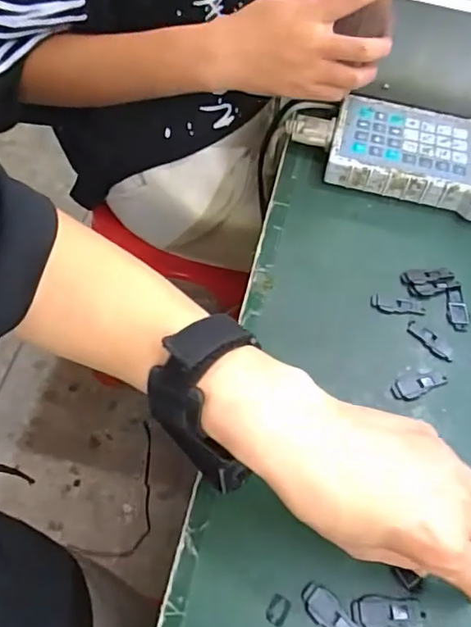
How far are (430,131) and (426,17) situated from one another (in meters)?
0.093

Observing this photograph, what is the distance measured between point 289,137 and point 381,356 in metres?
0.217

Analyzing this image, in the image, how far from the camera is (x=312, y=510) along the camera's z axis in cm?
25.5

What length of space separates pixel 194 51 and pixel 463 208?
266mm

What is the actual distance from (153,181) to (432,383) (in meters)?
0.417

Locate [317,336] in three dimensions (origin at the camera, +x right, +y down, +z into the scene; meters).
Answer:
(0.061, 0.016, 0.397)

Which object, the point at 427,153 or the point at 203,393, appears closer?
the point at 203,393

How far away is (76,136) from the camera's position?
63.6cm

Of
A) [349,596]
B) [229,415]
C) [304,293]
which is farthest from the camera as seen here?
[304,293]

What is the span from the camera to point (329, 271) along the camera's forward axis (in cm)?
42.4

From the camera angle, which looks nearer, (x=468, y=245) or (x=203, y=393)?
(x=203, y=393)

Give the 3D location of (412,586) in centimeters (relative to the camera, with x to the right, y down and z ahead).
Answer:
(10.1, 15.6, 31.2)

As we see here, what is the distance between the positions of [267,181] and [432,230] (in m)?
0.162

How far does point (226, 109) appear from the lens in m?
0.618

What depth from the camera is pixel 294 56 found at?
0.435 m

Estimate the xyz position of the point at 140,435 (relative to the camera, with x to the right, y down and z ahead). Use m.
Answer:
(-0.182, 0.235, 1.068)

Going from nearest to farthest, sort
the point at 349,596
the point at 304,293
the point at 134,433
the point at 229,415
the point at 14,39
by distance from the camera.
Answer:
the point at 229,415 → the point at 349,596 → the point at 304,293 → the point at 14,39 → the point at 134,433

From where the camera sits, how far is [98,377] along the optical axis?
113.0 centimetres

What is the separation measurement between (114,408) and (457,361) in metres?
0.831

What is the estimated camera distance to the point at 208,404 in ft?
0.879

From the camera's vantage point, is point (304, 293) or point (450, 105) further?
point (450, 105)

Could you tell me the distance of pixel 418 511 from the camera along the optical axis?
0.800 feet

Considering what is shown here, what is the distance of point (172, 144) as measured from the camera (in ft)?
2.073
